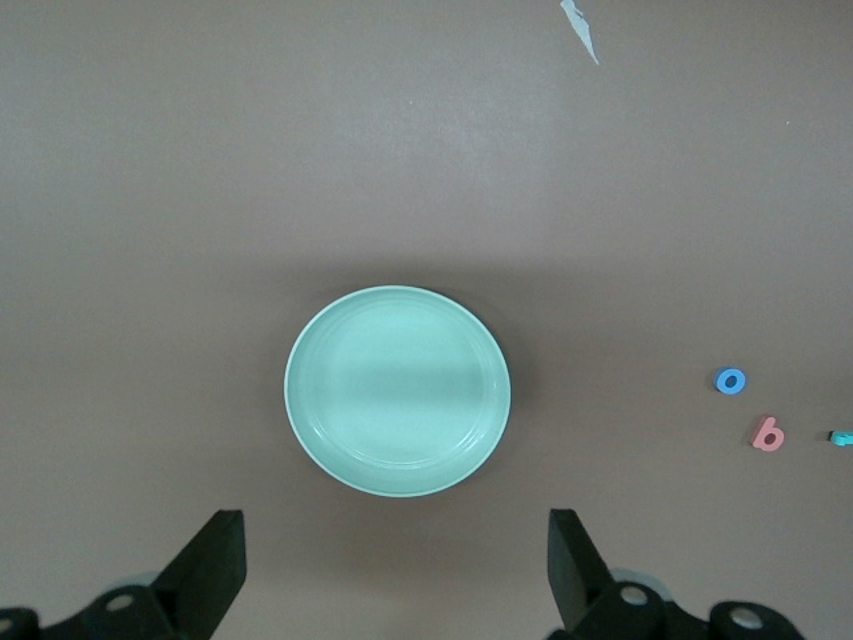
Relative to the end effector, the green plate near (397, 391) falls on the left.
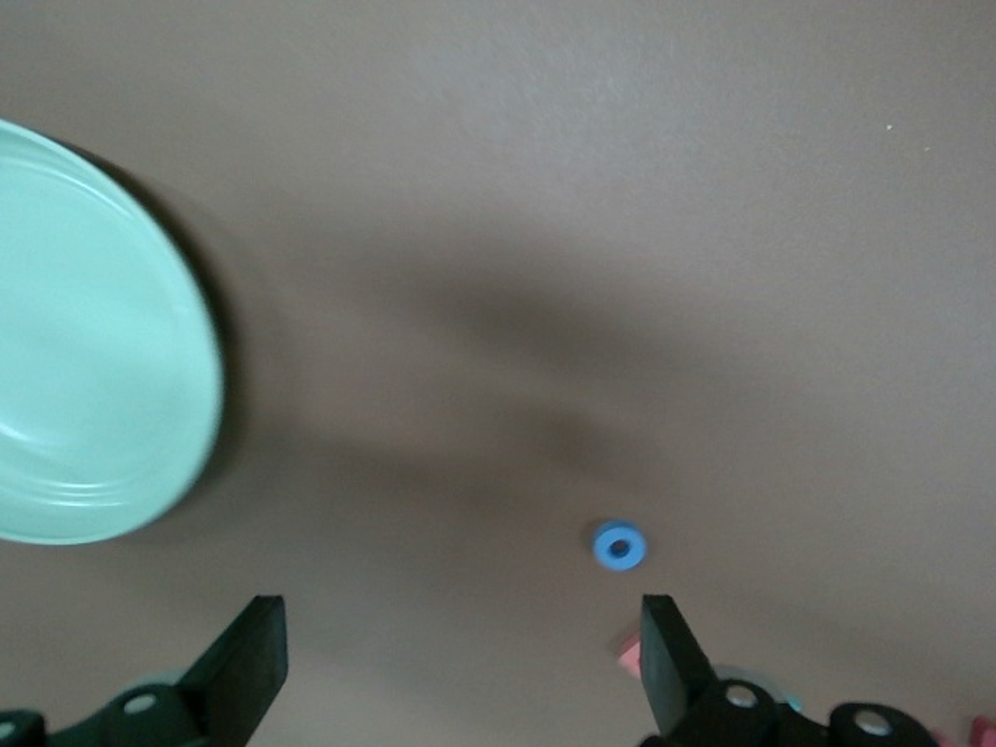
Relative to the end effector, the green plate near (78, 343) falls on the left.
